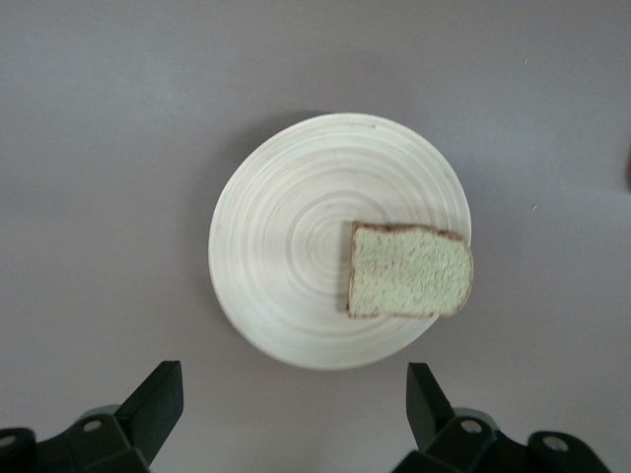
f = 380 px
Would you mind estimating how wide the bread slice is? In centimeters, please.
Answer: 14.1 cm
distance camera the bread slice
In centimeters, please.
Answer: 45.1 cm
